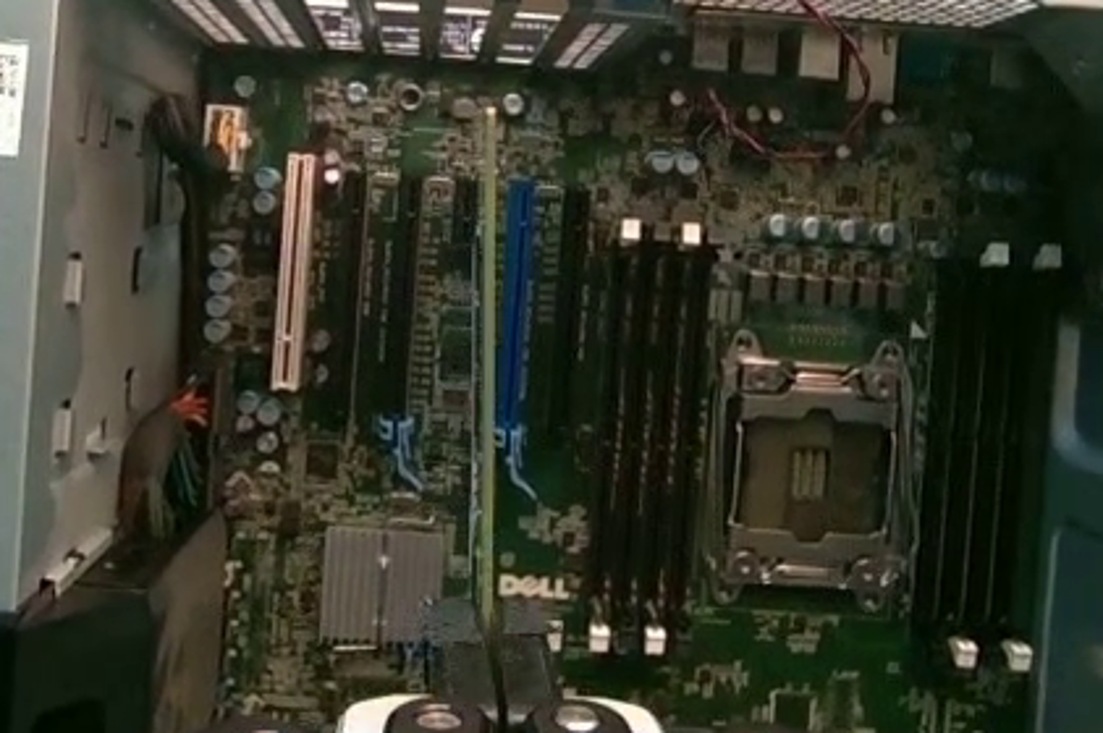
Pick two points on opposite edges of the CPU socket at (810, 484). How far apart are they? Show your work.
True size ≈ 8.4 cm
Edge pixels: (803, 588), (819, 366)
Size in the image = √((819 - 803)² + (588 - 366)²) = 223 px
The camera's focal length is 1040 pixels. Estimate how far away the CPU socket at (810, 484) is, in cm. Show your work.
Distance from the camera = focal length × true size / size in the image = 1040 × 8.4 / 223 = 39.2 cm
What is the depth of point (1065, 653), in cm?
37.2
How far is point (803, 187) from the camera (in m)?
0.389
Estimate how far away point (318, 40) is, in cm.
36.3
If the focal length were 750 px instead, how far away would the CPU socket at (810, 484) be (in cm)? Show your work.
Distance from the camera = focal length × true size / size in the image = 750 × 8.4 / 223 = 28.3 cm
